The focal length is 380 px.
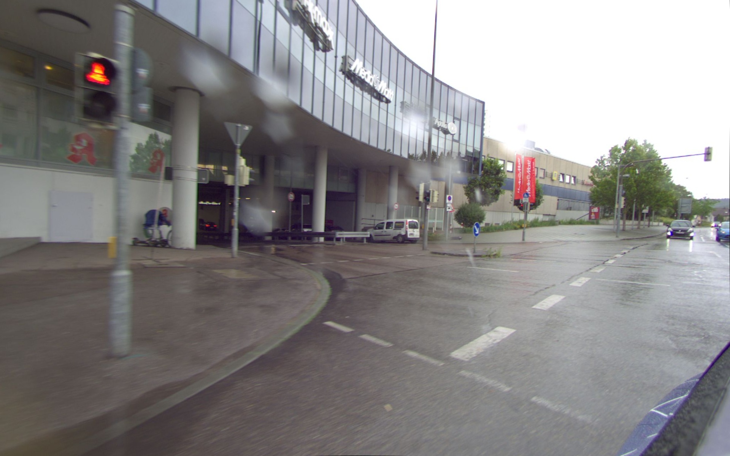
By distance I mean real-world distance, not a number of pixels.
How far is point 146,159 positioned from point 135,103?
1206 cm

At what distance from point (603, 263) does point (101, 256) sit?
48.8 ft

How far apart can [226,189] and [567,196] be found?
186ft

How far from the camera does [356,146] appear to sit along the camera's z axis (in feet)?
77.7

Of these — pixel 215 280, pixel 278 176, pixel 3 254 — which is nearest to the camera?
pixel 215 280

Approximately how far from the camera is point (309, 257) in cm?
1354

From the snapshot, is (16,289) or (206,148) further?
(206,148)

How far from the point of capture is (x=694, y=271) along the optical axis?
36.2 feet

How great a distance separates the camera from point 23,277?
6396mm

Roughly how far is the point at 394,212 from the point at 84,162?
935 inches

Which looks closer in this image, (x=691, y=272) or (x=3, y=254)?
(x=3, y=254)

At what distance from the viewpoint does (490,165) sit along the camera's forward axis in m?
39.7

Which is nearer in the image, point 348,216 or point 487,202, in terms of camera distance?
point 348,216

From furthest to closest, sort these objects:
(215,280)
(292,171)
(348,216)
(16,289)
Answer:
1. (348,216)
2. (292,171)
3. (215,280)
4. (16,289)

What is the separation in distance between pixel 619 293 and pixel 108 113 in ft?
29.3

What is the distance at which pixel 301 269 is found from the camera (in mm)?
9887

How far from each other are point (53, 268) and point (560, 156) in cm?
6869

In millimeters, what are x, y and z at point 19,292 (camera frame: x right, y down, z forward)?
(-4925, 962, 5460)

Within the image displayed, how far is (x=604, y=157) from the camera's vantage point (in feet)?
133

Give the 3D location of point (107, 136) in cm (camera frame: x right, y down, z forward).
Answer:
(-950, -313, 1417)

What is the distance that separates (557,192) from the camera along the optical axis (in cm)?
6280

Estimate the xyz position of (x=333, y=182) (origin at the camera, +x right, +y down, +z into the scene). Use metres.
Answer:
(-2.47, -3.69, 34.77)

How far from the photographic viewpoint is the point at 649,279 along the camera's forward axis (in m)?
9.43
